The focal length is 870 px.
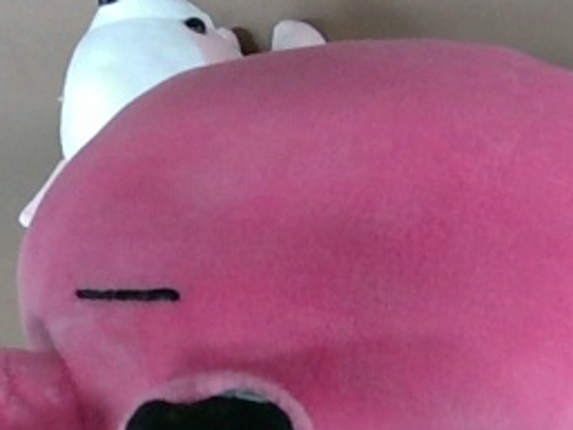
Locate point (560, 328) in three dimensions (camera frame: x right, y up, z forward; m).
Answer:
(0.055, -0.023, 0.174)

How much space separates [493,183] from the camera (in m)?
0.184

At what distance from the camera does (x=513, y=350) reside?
17.2cm

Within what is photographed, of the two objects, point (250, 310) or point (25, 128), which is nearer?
point (250, 310)

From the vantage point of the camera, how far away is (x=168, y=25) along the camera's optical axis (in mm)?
408

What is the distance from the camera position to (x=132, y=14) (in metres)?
0.410

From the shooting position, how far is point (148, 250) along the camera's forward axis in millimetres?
182

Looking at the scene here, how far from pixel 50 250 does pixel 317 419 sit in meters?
0.072

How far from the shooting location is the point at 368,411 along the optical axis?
0.547 ft

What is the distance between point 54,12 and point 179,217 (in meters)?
0.453

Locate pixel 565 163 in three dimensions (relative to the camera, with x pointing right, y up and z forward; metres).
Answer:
(0.060, 0.011, 0.188)

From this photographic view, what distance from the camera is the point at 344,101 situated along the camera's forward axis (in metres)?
0.198

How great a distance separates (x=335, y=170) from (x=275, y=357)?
43 millimetres

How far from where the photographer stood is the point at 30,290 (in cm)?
19.6

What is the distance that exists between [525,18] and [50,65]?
32.8 centimetres

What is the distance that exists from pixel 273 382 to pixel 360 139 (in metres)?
0.057

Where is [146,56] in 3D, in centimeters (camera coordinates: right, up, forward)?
(-6.5, 7.3, 39.8)

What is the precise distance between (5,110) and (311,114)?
19.51 inches

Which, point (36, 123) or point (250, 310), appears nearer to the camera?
point (250, 310)

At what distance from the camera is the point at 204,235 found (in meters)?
0.182
